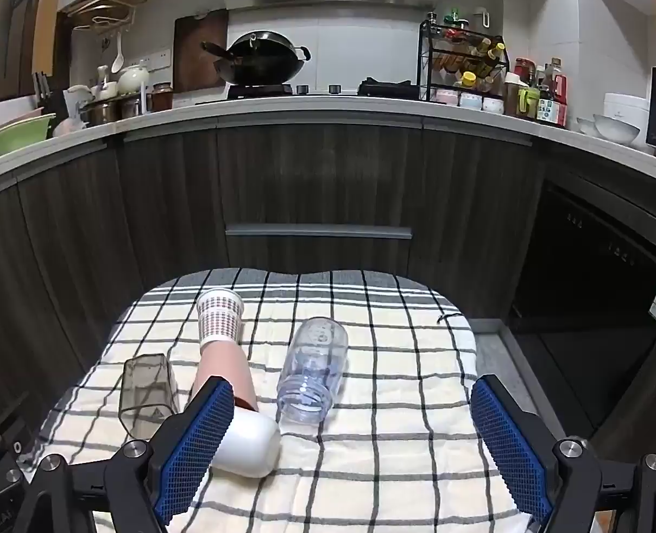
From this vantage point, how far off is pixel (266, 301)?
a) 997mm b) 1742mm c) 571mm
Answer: c
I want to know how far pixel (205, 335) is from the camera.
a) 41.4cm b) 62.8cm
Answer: a
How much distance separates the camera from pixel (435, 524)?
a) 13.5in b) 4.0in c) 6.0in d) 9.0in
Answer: d
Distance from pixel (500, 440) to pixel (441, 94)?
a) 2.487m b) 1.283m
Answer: b
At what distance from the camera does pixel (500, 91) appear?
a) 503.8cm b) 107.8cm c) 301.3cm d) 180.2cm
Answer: b
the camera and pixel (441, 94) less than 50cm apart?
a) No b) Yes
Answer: a
